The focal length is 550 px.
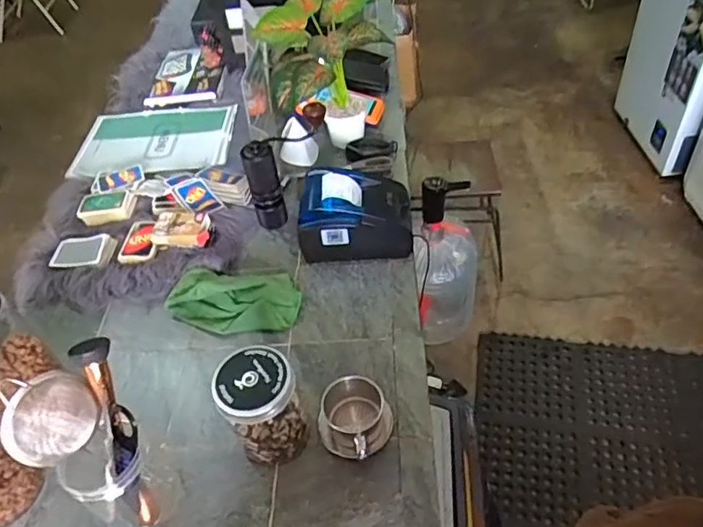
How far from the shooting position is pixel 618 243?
2.280m

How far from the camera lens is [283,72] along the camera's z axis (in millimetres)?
1002

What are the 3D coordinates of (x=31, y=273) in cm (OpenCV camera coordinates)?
(-53.7, 1.8, 92.7)

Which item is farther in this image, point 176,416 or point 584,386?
point 584,386

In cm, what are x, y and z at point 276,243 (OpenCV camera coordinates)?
(-12.9, -3.4, 95.3)

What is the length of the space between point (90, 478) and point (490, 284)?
5.525 feet

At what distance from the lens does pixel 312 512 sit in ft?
2.103

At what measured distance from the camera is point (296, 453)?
68.0 centimetres

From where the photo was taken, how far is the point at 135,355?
828mm

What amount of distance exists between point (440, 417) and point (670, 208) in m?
2.005

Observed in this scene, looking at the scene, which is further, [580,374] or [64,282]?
[580,374]

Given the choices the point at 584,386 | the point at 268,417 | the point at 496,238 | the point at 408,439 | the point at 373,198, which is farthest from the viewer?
the point at 496,238

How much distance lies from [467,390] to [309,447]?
1.225m

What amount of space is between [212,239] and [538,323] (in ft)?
4.715

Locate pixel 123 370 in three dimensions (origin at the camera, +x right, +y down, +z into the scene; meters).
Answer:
(-0.335, 0.158, 0.811)

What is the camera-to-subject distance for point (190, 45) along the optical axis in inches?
56.92

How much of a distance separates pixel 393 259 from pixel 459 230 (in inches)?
35.23

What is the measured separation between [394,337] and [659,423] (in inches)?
52.78

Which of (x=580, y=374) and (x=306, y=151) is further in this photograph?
(x=580, y=374)

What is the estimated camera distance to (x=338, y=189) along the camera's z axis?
0.868 m

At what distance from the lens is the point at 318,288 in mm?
872

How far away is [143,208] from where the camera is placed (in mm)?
1015

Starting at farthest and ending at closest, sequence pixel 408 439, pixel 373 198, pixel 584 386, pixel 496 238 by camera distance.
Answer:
pixel 496 238
pixel 584 386
pixel 373 198
pixel 408 439
